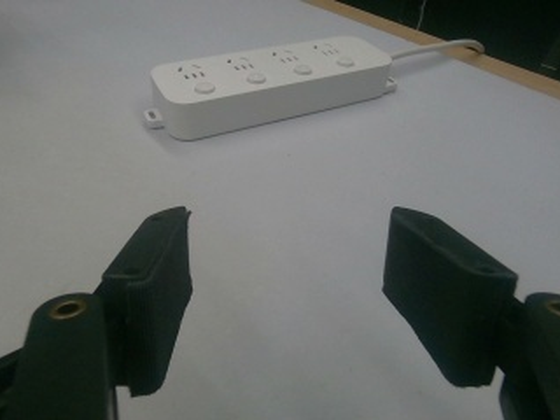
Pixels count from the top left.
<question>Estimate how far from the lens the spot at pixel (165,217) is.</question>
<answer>approximately 9.0 cm</answer>
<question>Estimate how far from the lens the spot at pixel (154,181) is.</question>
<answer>approximately 24.6 cm</answer>
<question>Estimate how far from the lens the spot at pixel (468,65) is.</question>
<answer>approximately 42.1 cm</answer>
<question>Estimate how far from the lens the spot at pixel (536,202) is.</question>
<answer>approximately 26.9 cm</answer>
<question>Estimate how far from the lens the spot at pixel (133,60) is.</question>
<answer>approximately 36.8 cm</answer>
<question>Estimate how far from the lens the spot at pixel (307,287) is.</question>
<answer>approximately 20.1 cm</answer>
